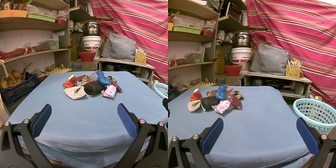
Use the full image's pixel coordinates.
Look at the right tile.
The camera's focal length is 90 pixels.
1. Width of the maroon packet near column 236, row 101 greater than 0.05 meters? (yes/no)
yes
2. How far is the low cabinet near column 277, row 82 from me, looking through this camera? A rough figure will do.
105 centimeters
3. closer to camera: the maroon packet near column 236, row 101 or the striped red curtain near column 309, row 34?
the maroon packet
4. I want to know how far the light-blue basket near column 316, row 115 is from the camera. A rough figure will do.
44 centimeters
